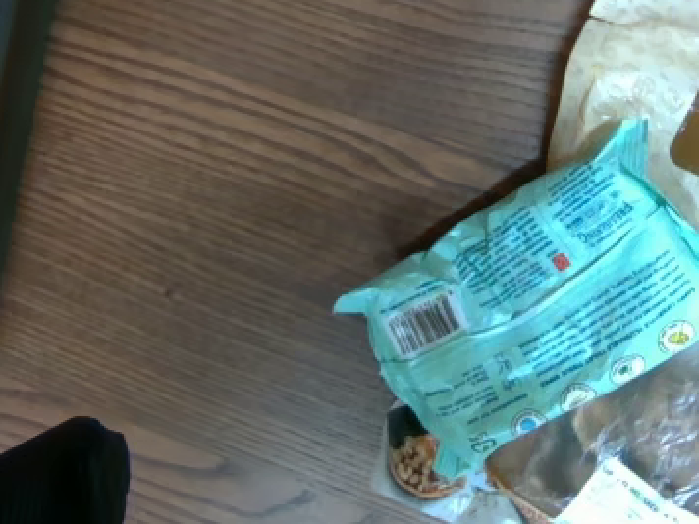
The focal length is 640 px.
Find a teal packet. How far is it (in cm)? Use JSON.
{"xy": [570, 285], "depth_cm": 21.4}
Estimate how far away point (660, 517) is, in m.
0.22
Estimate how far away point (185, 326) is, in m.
0.28
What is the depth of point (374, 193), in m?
0.26
